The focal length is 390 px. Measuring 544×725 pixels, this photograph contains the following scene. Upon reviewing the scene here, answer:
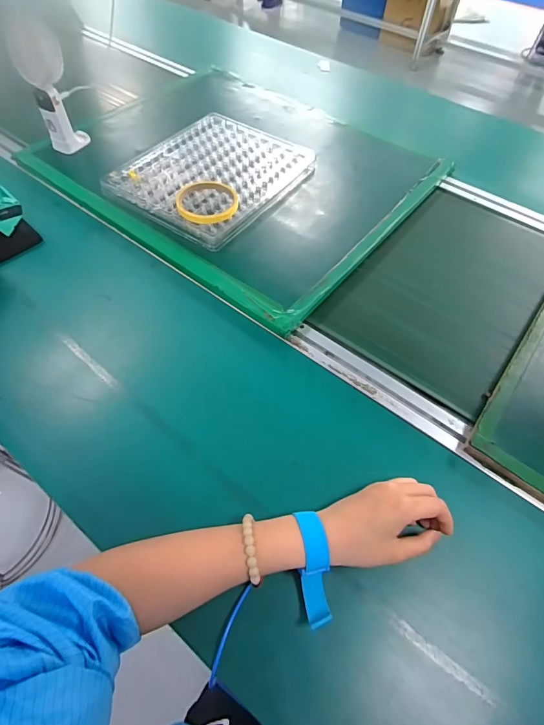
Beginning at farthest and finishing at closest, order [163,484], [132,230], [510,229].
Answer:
1. [510,229]
2. [132,230]
3. [163,484]

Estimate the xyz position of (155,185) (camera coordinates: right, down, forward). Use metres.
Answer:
(-0.187, -0.283, 0.626)

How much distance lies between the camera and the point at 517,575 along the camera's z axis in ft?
1.226

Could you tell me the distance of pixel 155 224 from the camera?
584mm

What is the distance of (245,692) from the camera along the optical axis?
31.4 cm

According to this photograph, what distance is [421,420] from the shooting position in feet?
1.461

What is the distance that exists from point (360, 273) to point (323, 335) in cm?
13.1

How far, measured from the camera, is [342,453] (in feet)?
1.401

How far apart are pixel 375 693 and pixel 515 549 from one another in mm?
187

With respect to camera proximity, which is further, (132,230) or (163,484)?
(132,230)

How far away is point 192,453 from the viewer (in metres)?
0.426

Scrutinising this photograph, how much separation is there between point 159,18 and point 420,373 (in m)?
2.652

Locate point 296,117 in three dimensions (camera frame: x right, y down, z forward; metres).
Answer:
(0.049, -0.493, 0.787)

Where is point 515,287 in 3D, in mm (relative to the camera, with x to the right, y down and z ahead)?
(364, -113, 585)

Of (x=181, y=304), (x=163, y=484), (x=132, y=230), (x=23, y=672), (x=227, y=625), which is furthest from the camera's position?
(x=132, y=230)

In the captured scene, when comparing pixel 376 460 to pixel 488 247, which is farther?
pixel 488 247

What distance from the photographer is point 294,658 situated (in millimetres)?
329

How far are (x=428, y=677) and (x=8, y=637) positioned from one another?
32.0 cm

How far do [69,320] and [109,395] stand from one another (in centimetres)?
14.2

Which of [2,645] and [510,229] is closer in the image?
[2,645]

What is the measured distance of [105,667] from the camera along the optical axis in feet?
0.865

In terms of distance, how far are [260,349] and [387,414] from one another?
17.0 centimetres

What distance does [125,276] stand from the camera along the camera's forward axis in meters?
0.565
